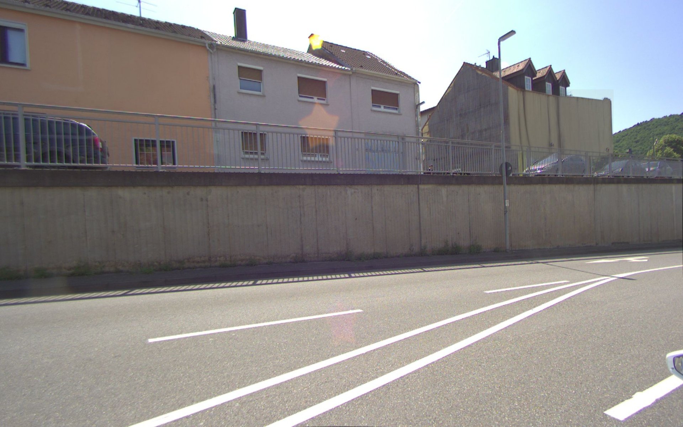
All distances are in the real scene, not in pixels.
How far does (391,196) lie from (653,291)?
6898mm

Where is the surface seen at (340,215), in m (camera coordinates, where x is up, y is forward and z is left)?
(0.02, 10.70, 0.11)

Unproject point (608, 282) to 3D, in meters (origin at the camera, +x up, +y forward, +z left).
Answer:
(-1.44, 7.96, -6.00)

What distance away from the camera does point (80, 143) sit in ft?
27.4

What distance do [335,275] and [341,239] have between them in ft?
7.80

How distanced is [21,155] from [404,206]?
9.99m

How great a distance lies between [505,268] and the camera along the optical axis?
9.82 meters

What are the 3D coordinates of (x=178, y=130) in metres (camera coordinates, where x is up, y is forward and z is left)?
(3.52, 15.01, 7.11)

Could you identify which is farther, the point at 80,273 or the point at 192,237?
the point at 192,237

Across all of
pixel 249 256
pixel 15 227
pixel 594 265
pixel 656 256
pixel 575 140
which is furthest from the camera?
pixel 575 140

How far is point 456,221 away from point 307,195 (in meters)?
6.16

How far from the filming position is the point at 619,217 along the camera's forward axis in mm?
19893

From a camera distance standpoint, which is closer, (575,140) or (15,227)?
(15,227)

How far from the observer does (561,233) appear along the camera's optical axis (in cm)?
1688

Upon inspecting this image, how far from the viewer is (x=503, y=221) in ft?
46.2

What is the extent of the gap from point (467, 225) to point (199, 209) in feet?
32.0

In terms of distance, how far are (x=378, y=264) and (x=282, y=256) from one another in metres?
2.74

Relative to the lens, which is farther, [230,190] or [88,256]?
[230,190]

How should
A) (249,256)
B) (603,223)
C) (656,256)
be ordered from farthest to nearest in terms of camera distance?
1. (603,223)
2. (656,256)
3. (249,256)

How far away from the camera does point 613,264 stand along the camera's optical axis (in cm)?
1108

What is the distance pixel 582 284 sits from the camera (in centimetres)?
773

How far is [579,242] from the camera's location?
17.7 m

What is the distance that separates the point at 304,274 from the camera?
8477mm
